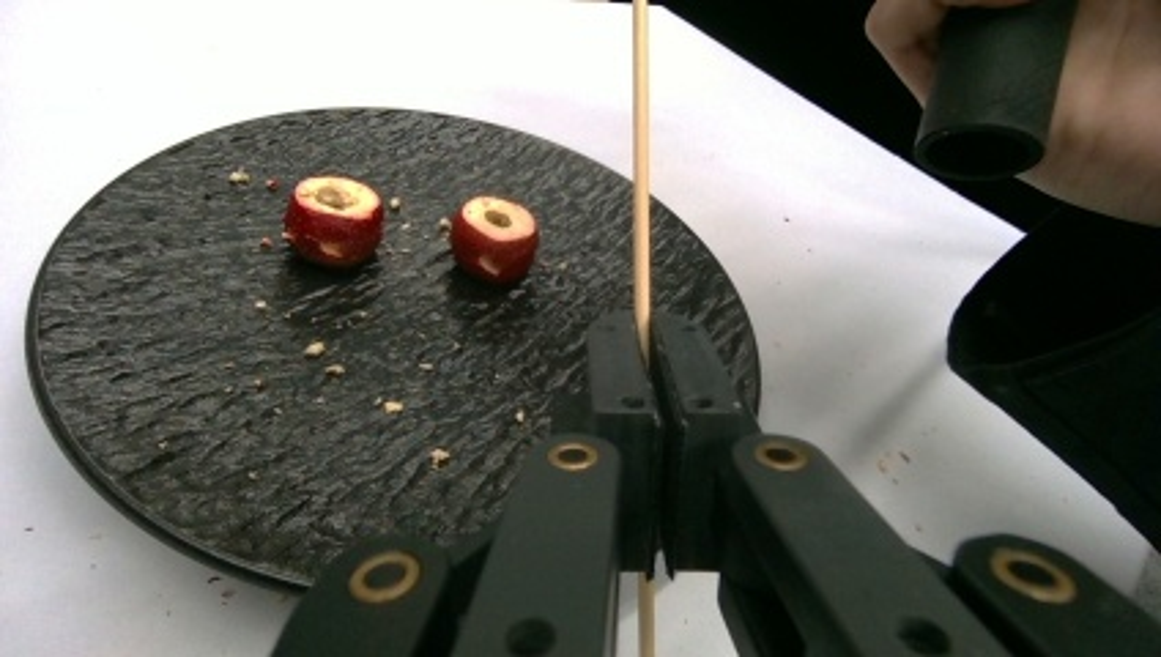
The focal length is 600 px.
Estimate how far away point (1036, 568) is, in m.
0.057
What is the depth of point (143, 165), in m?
0.185
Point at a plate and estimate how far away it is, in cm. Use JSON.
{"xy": [245, 447], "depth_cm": 13.8}
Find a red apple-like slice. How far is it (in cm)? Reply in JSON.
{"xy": [332, 223], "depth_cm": 18.2}
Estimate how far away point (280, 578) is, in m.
0.113
